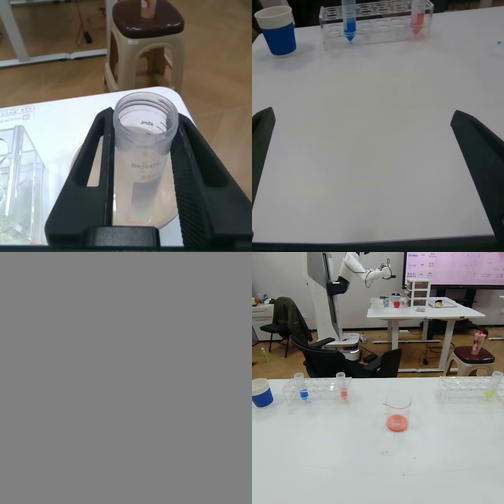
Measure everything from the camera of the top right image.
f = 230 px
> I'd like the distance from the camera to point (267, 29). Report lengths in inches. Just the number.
16.8
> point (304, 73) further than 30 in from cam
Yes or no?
No.
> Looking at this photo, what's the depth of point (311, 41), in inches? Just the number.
21.0
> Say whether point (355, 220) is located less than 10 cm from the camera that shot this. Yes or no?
No.
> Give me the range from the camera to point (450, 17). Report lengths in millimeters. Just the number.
616
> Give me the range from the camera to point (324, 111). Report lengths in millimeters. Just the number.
345
